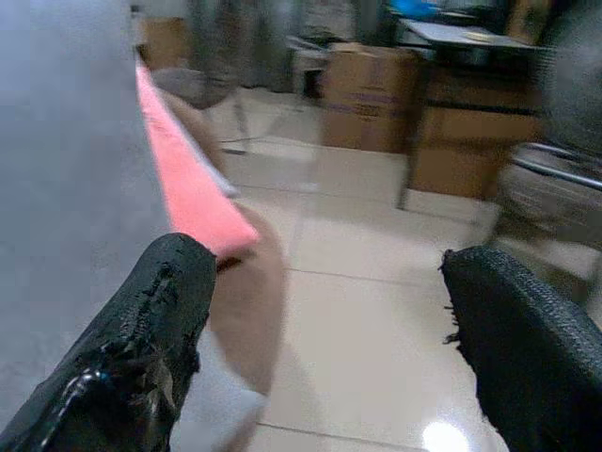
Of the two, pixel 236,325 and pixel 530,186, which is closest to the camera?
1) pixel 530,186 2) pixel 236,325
2
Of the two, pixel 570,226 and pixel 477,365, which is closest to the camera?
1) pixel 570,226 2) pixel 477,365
2
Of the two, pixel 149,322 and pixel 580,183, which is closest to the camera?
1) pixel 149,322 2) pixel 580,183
1
